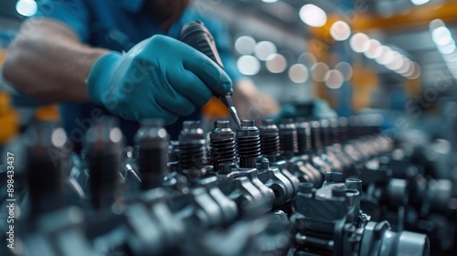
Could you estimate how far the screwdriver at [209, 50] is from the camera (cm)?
Maybe 53.9 cm.
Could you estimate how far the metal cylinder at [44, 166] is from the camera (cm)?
Maybe 29.9 cm.
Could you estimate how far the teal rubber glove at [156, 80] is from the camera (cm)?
Maybe 52.7 cm.
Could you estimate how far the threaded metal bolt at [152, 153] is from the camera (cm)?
Maybe 34.1 cm.
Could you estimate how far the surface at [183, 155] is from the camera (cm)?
Maybe 40.6 cm.
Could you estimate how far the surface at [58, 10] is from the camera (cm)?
Maybe 71.9 cm.
